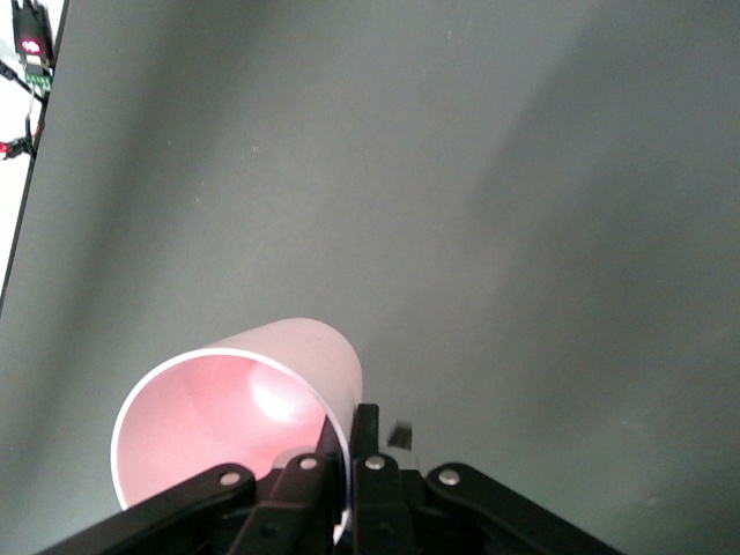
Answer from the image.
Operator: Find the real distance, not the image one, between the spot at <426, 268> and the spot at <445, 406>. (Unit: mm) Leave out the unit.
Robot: 203
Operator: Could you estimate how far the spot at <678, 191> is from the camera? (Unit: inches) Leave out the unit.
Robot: 19
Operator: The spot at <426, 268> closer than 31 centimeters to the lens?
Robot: no
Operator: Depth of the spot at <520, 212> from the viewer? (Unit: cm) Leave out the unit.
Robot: 51
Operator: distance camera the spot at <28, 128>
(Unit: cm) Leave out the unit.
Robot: 54
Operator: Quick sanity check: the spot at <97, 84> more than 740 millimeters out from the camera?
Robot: no
